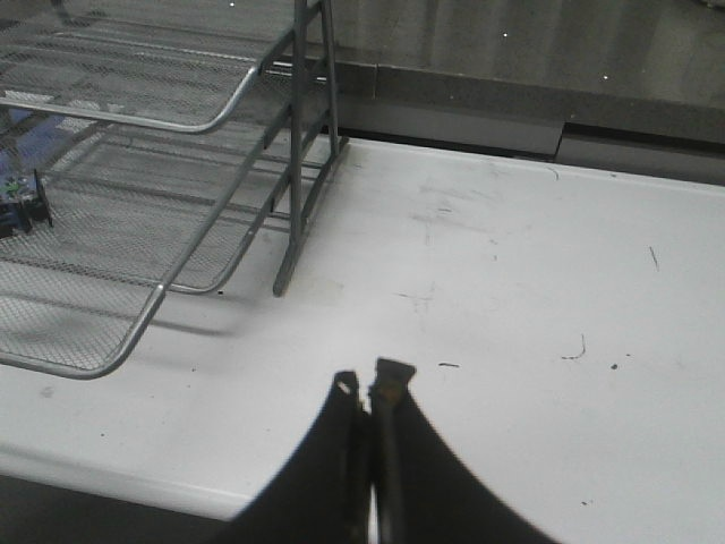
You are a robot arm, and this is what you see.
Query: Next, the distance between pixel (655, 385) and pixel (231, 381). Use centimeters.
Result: 31.4 cm
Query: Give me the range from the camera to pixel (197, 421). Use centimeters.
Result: 37.7 cm
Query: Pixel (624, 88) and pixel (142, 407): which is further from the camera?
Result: Pixel (624, 88)
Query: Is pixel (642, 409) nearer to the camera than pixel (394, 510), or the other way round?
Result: Pixel (394, 510)
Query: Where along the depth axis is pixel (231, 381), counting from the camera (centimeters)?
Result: 40.3 cm
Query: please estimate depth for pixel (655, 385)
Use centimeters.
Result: 42.0 cm
